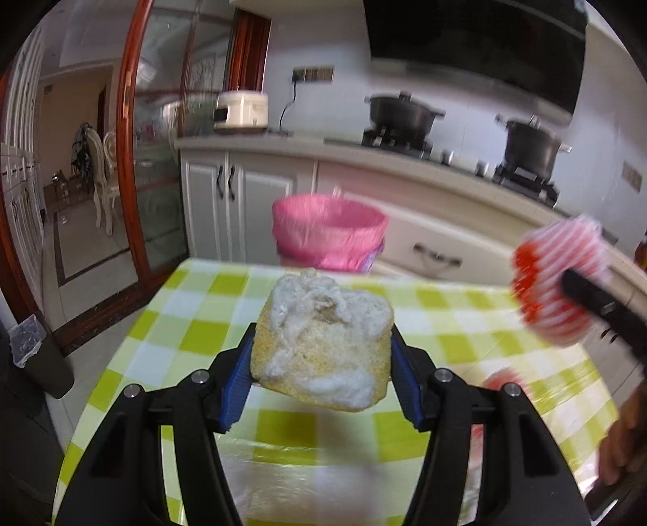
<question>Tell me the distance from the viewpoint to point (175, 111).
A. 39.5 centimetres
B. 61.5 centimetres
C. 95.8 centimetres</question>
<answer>C</answer>
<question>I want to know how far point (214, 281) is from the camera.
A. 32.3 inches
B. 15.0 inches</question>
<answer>B</answer>
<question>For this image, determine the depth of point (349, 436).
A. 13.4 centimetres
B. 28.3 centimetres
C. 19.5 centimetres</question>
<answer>C</answer>
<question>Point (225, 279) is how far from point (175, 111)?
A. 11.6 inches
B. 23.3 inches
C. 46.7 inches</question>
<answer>C</answer>
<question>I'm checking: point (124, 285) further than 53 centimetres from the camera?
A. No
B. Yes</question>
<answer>B</answer>
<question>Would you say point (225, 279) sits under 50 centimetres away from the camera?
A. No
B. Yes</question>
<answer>B</answer>
